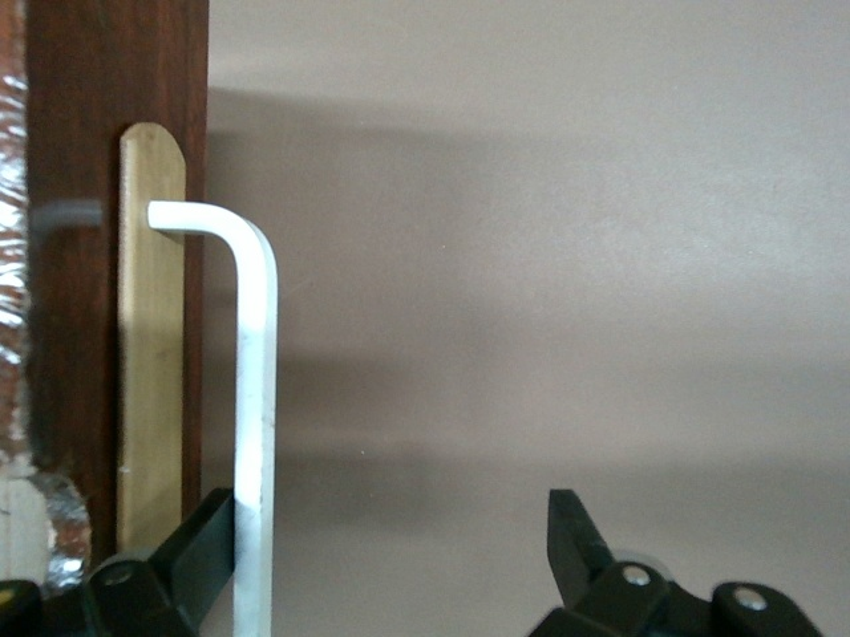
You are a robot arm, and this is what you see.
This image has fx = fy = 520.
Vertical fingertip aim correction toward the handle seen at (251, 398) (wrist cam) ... Up
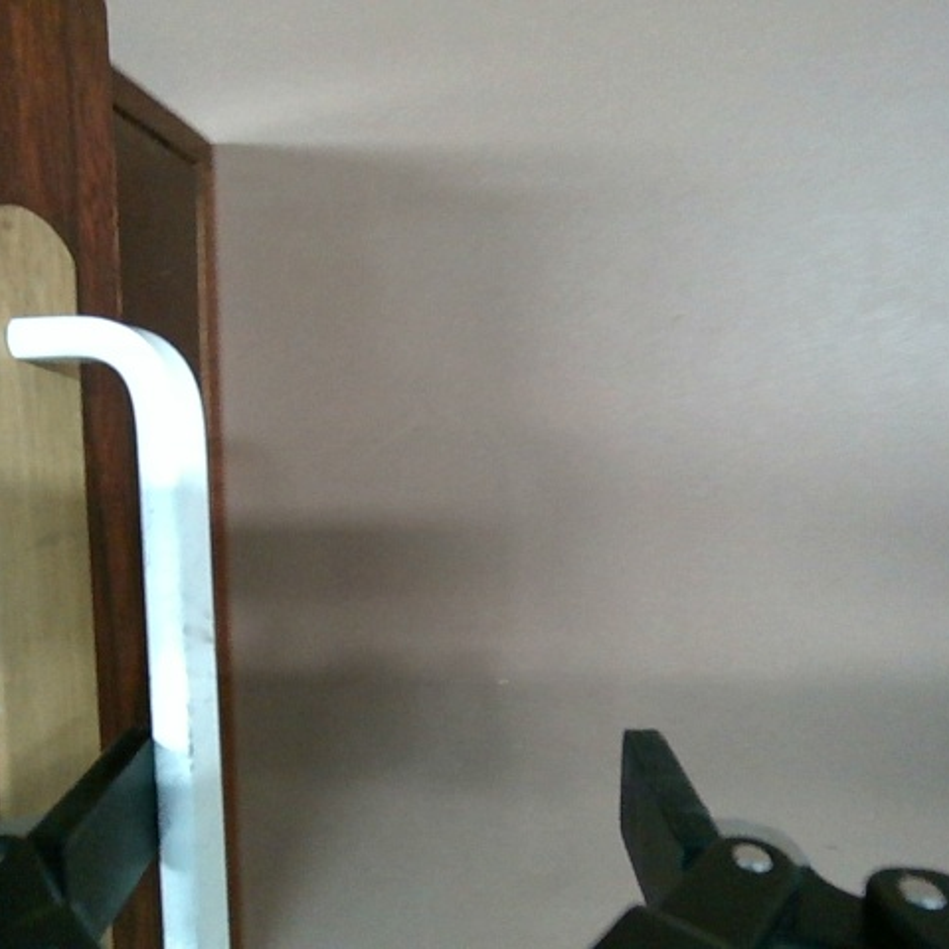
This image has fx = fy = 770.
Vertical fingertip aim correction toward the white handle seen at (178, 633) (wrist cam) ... Up
